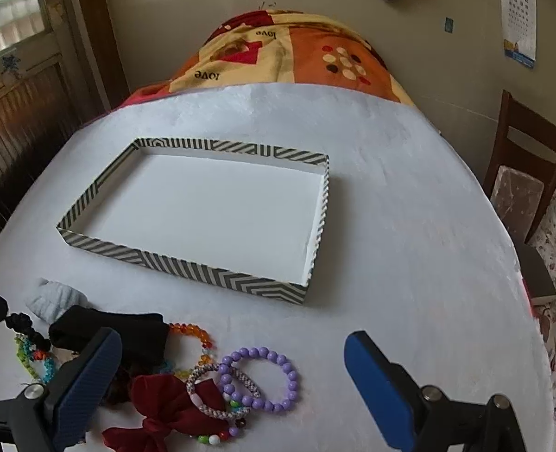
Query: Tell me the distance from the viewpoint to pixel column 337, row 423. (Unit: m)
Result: 0.201
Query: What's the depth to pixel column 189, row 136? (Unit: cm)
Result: 47.1
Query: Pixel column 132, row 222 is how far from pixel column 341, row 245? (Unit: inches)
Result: 10.8
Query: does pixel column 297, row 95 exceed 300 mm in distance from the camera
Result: Yes
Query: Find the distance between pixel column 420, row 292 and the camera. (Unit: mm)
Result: 298
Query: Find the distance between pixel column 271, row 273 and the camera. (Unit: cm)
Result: 30.4
